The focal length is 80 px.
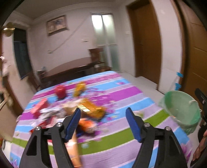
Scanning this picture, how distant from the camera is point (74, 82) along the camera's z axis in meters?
0.57

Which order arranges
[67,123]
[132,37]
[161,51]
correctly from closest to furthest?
[67,123], [161,51], [132,37]

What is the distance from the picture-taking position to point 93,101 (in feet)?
1.15

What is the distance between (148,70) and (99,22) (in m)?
1.90

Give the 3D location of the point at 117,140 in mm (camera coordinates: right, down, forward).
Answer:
(39, 144, 183)

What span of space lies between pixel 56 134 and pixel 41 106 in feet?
1.28

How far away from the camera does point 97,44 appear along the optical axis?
1.98 m

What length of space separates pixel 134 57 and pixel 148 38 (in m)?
0.64

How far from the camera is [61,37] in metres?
1.58

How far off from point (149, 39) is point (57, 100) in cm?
193.6

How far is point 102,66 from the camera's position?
2.13 m

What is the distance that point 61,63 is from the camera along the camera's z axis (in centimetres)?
187.7

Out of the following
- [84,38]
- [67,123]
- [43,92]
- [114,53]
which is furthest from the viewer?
[114,53]

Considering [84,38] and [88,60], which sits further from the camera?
[84,38]

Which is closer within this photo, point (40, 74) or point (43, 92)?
point (43, 92)

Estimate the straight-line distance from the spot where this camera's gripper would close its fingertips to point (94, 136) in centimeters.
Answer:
13.4

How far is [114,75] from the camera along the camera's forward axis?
571mm

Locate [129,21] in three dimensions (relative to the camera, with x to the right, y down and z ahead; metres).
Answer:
(0.649, -1.631, 1.369)

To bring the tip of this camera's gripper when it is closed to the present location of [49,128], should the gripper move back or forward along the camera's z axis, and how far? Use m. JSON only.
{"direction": "back", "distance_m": 0.065}

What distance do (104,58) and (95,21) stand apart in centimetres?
120.1

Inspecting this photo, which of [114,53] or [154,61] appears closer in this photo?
[154,61]

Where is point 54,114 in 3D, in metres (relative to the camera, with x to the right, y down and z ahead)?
(-0.192, 0.104, 0.257)

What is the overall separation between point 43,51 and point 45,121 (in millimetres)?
2261

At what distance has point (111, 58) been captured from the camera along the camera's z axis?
2.32 meters

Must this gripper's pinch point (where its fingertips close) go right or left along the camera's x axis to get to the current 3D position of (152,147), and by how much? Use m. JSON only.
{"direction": "right", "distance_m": 0.039}

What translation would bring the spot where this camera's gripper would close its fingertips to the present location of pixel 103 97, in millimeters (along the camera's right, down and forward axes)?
(1, 10, 234)

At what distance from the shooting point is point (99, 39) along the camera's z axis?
1.95 meters
